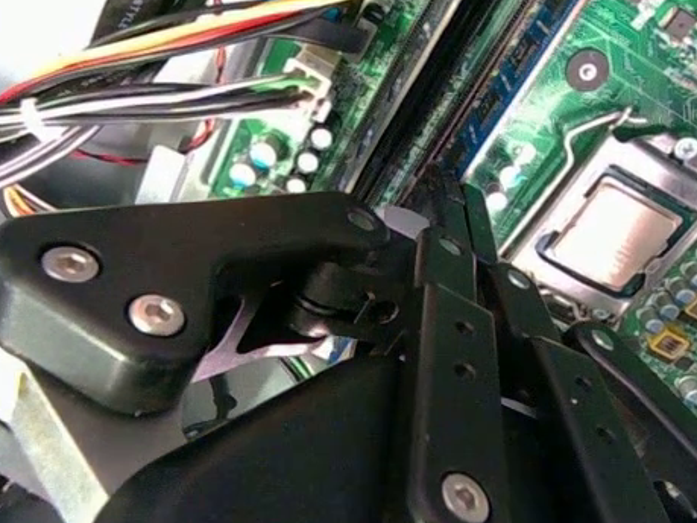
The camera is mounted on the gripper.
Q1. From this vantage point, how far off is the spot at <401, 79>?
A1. Close to 15.9 cm.

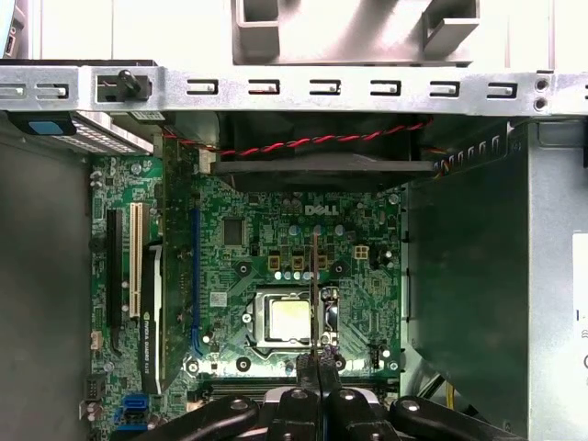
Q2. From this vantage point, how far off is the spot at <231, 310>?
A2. Close to 28.7 cm.

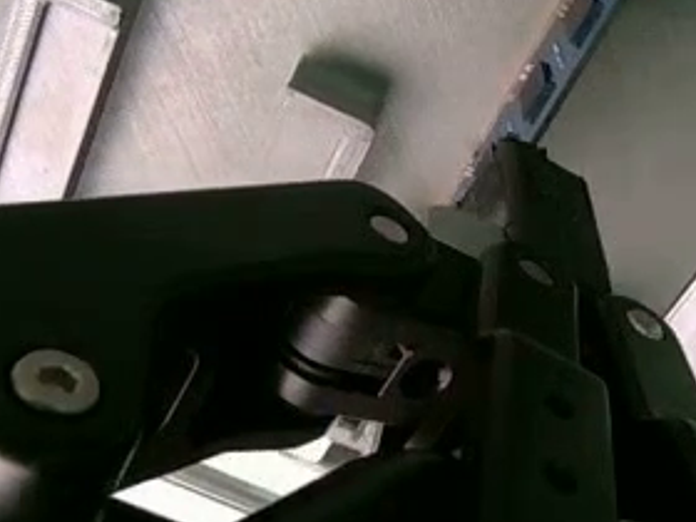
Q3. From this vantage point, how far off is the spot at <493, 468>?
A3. Close to 8.3 cm.

